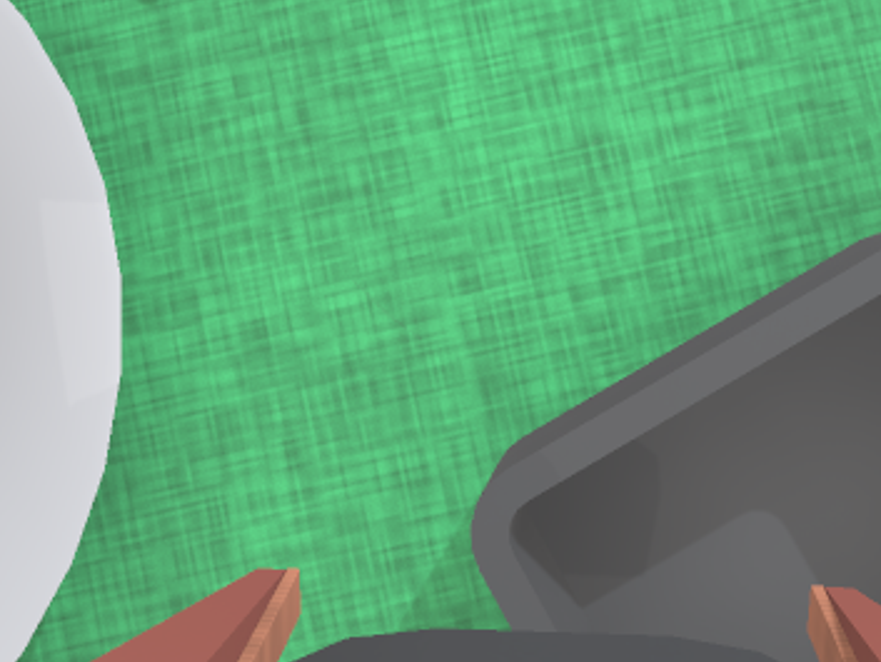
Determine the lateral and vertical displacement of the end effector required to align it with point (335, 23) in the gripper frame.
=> 2.0 inches left and 3.3 inches up, roughly.
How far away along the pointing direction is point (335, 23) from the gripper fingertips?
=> I'd say 3.6 inches.
